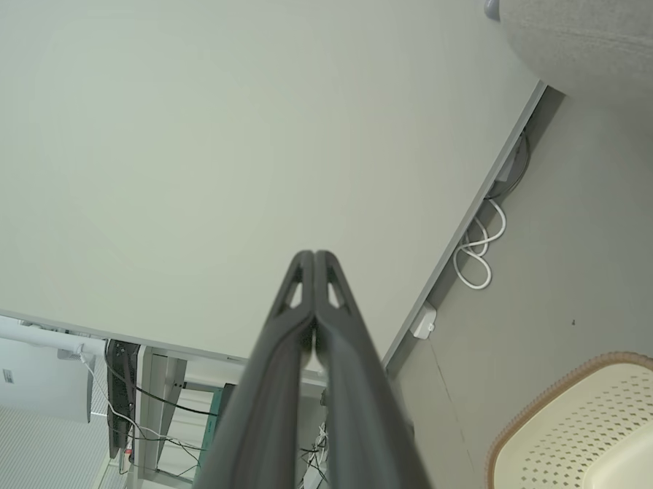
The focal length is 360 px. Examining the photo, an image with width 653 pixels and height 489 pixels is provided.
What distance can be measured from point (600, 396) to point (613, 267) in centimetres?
22.3

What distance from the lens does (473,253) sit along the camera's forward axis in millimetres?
860

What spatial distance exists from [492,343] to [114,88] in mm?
876

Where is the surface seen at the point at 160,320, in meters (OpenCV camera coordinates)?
(-0.426, 0.194, 0.903)

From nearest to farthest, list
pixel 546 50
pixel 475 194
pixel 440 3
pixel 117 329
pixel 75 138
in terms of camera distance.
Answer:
pixel 546 50
pixel 440 3
pixel 75 138
pixel 475 194
pixel 117 329

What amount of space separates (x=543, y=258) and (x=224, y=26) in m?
0.695

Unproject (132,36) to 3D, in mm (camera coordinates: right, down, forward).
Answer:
(-326, -351, 578)

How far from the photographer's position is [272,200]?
2.464 feet

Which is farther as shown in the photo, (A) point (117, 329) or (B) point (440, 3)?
(A) point (117, 329)

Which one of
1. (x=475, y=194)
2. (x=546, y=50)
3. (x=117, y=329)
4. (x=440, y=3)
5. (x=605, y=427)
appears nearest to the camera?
(x=546, y=50)

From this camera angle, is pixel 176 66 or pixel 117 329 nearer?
pixel 176 66

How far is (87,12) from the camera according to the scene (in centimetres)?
55.4

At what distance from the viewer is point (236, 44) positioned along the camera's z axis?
0.597 meters

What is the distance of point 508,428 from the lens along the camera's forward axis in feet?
1.454

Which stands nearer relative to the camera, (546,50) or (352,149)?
(546,50)

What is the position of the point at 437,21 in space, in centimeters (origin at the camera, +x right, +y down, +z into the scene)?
(18.8, -38.0, 59.9)

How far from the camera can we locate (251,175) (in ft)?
2.364

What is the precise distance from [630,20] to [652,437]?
0.465 metres

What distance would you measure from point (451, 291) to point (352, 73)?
1.933 ft

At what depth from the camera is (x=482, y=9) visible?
0.594 m

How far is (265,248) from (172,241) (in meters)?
0.207

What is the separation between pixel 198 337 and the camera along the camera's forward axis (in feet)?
3.090

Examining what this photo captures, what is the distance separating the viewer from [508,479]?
46.0 centimetres
